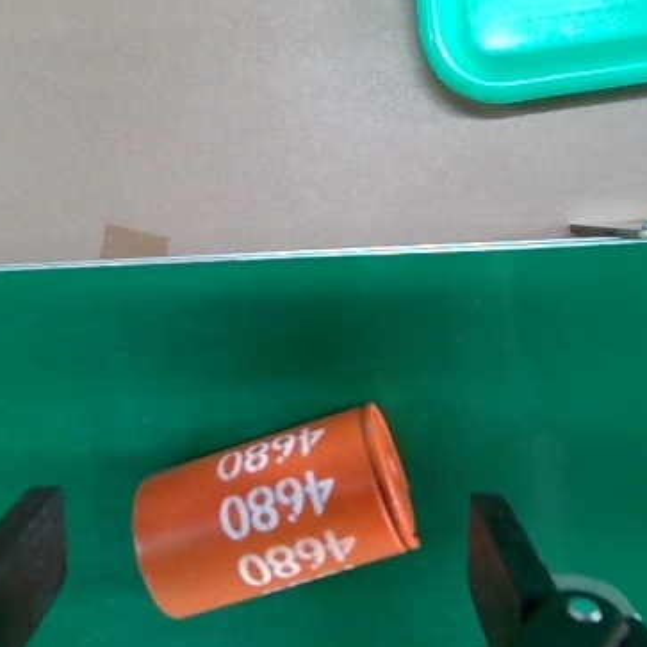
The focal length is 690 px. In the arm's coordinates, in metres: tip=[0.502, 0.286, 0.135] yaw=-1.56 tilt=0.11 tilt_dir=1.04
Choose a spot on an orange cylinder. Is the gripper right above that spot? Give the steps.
Orange cylinder: pixel (273, 510)
Where the gripper would land: (296, 444)
Error right in the image ≈ -0.006 m
Error up in the image ≈ -0.017 m
Image right, in the arm's axes = (cos(yaw), sin(yaw)) = (cos(-1.56), sin(-1.56)) = (0.011, -1.000)
Image up, in the arm's axes = (-sin(yaw), cos(yaw)) = (1.000, 0.011)
Move = error right × image right + error up × image up = -0.006 × (0.011, -1.000) + (-0.017) × (1.000, 0.011) = (-0.017, 0.006) m
Goal = tip + move = (0.502, 0.286) + (-0.017, 0.006) = (0.485, 0.292) m
Distance to move = √((-0.017)² + 0.006²) = 0.018 m
Lined up (within 0.02 m)? 0.018 < 0.02, so yes
